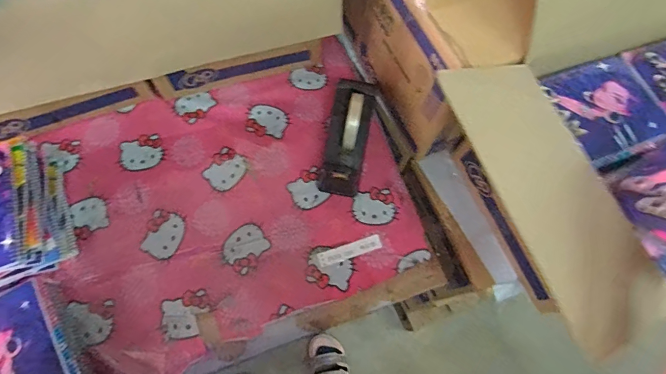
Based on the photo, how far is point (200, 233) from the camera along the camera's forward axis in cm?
71.2

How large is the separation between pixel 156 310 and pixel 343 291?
0.31 metres

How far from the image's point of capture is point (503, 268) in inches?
29.41

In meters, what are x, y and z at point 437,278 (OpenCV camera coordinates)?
(0.185, 0.161, 0.705)

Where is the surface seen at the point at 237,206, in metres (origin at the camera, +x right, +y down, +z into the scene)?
(-0.177, 0.036, 0.728)

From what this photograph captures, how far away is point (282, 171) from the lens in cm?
75.7

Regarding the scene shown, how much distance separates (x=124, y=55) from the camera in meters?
0.60

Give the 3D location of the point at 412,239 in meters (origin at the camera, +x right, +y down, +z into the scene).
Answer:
(0.144, 0.095, 0.719)

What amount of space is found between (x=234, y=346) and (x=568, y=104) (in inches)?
25.13

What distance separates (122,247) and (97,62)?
316mm

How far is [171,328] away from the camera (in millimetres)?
655

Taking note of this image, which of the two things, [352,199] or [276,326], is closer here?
[276,326]

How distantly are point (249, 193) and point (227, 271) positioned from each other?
144 millimetres

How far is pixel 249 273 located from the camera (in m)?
0.69

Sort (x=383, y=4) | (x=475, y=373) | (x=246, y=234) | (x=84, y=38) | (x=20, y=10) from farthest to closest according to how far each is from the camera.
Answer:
1. (x=475, y=373)
2. (x=246, y=234)
3. (x=383, y=4)
4. (x=84, y=38)
5. (x=20, y=10)

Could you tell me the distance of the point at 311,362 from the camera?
4.134 feet

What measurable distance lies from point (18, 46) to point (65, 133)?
0.28 meters

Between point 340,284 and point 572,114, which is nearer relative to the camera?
point 572,114

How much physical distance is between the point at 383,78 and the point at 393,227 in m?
0.29

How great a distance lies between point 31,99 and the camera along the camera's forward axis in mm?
575

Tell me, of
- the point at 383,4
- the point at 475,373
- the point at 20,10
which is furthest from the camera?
the point at 475,373

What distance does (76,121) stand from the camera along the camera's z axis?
769 mm
